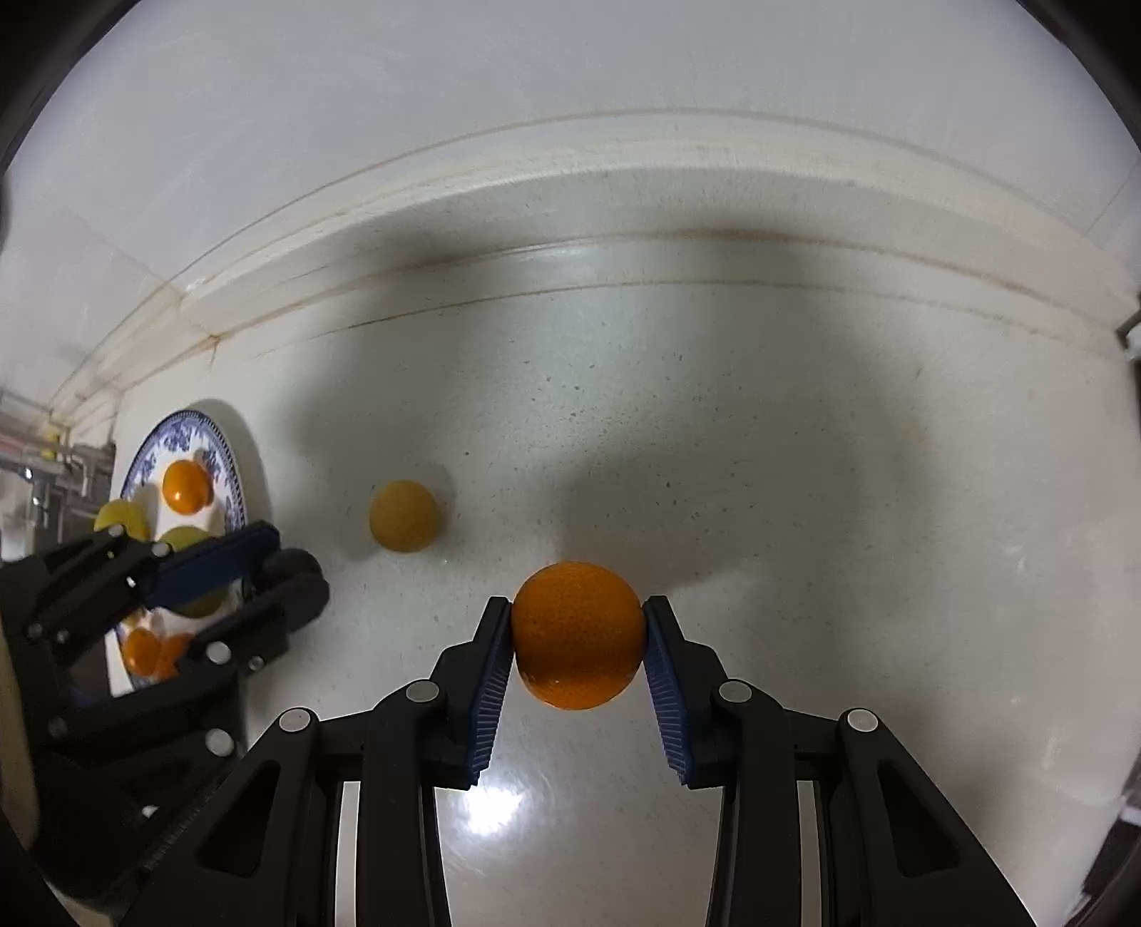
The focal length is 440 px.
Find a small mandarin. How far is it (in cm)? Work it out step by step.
Pixel: (576, 616)
Edges: (514, 644), (645, 625)
Size in pixels = √((645 − 514)² + (644 − 625)²) = 132 px
Real size ≈ 3.4 cm
Depth = focal length × real size ÷ size in pixels = 440 × 3.4 ÷ 132 = 11.3 cm
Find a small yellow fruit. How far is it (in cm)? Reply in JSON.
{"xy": [401, 513], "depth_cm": 14.6}
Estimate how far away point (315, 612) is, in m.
0.121
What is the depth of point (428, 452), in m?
0.173
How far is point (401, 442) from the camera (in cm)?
17.6
